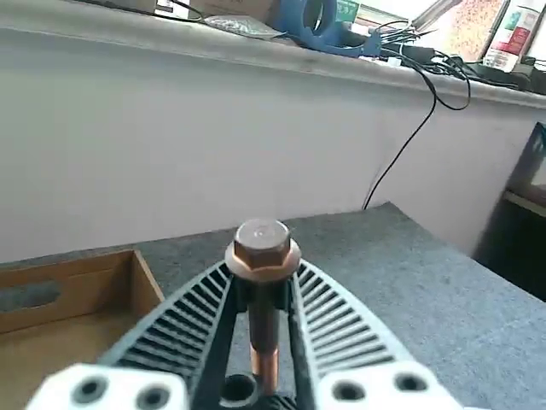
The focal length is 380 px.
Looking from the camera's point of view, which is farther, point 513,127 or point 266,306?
point 513,127

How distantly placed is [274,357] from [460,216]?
967mm

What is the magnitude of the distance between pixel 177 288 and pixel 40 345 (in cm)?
14.3

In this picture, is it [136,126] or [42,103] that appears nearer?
[42,103]

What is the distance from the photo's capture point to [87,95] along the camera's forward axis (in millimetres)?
377

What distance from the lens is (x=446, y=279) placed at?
1.889ft

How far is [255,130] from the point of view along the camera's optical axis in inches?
20.06

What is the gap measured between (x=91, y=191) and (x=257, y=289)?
14.75 inches

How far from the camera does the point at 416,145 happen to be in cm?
72.6

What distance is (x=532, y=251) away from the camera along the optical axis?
3.763 ft

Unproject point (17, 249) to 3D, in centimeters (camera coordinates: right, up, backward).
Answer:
(-27.3, -4.8, -41.3)

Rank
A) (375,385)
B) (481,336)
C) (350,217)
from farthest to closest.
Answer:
(350,217)
(481,336)
(375,385)

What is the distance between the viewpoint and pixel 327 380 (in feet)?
0.242

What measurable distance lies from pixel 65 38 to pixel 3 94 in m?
0.073

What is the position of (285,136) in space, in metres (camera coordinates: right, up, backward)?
(0.018, 0.097, -0.543)

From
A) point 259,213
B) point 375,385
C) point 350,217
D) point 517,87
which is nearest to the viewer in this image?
point 375,385

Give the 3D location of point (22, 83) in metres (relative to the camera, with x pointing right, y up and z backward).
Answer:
(-0.222, 0.108, -0.342)

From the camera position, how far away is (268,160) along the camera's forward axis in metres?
0.547

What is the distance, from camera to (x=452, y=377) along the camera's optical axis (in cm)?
40.0

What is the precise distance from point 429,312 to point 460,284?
111 mm

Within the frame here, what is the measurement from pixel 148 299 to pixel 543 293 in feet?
3.987

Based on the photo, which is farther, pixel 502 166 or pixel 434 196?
pixel 502 166

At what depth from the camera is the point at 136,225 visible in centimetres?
48.0
